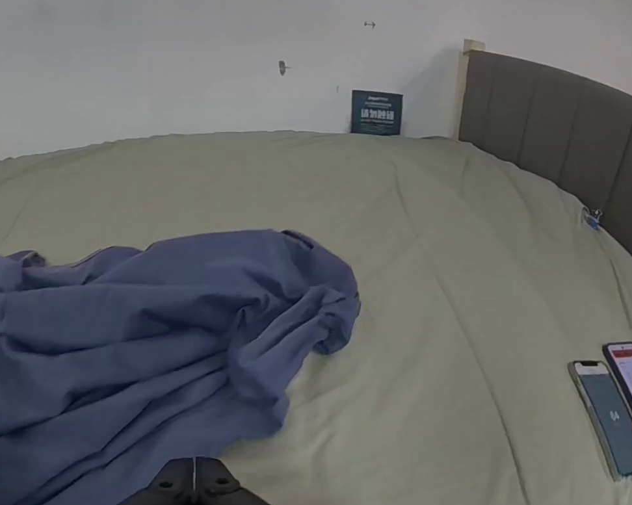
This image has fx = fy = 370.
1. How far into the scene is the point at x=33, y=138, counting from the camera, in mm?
914 mm
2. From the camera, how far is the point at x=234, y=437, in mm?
233 mm
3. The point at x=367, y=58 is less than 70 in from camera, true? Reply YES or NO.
YES
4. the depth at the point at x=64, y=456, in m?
0.173 m
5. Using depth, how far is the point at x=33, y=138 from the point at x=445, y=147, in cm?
124.5 cm
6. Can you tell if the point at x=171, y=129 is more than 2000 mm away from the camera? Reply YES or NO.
NO
